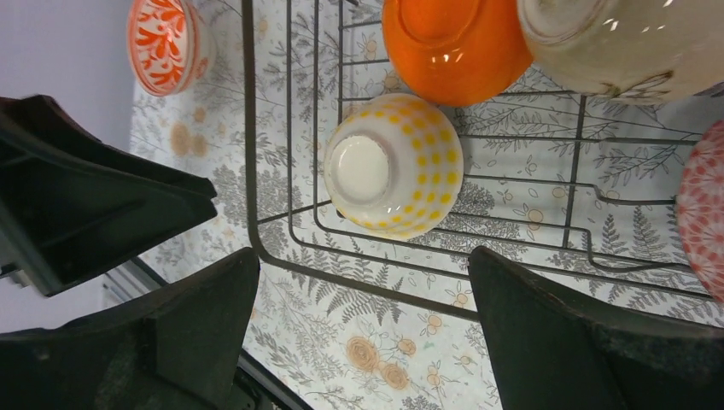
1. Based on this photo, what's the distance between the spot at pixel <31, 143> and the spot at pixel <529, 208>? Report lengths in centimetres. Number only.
30.3
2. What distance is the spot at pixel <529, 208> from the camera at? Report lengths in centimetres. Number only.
28.5
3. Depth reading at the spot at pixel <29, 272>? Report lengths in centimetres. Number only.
16.7
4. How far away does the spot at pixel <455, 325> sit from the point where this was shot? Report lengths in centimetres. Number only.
33.3
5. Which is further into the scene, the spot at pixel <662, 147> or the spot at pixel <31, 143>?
spot at pixel <662, 147>
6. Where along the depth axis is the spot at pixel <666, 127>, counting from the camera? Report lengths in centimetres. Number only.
23.5
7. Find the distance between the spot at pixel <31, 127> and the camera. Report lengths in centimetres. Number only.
22.1
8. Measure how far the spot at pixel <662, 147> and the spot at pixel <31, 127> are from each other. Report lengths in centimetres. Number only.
39.7
